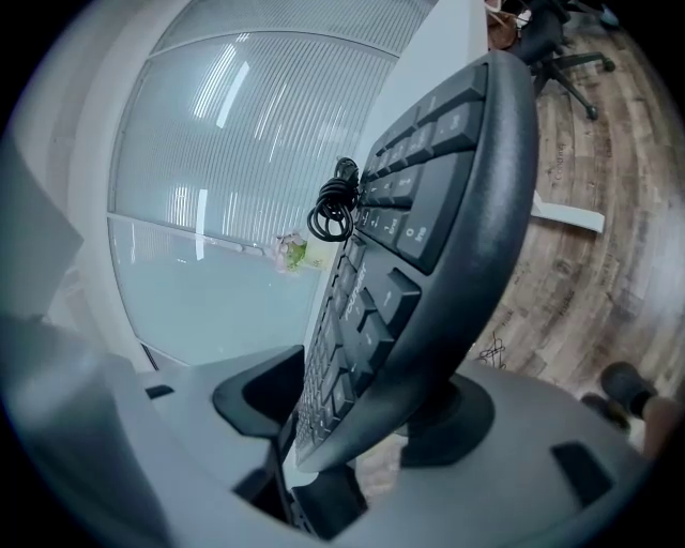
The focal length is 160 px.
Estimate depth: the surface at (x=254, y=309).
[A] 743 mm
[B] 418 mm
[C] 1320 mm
[A] 743 mm
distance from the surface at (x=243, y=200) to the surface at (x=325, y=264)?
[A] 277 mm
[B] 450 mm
[B] 450 mm
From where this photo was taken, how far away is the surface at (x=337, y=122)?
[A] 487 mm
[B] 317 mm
[A] 487 mm
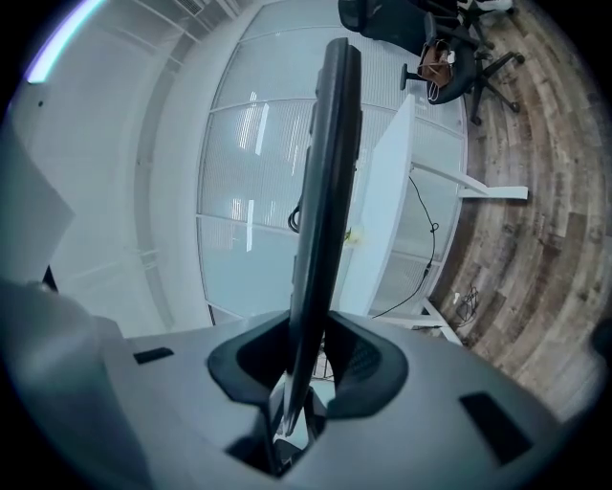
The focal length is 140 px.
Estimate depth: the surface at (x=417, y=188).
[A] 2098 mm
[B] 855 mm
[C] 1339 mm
[B] 855 mm
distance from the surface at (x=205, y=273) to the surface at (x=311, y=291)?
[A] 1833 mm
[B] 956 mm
[A] 1833 mm
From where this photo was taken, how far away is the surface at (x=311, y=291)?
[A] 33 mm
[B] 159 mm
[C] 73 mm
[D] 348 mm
[C] 73 mm
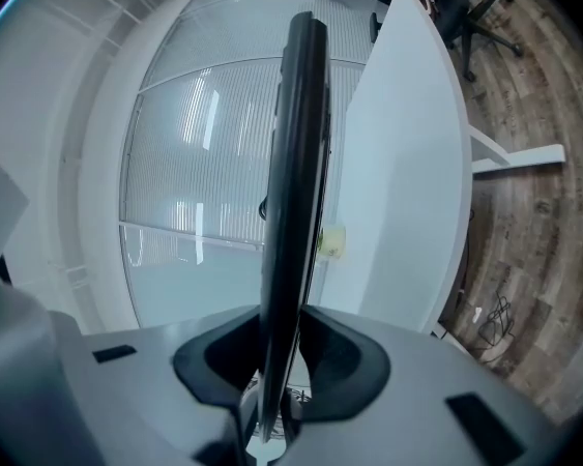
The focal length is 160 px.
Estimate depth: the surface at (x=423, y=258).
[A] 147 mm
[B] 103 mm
[A] 147 mm
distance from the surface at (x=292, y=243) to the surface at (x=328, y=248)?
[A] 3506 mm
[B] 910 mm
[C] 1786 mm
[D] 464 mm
[D] 464 mm
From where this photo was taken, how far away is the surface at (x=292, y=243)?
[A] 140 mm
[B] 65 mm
[B] 65 mm
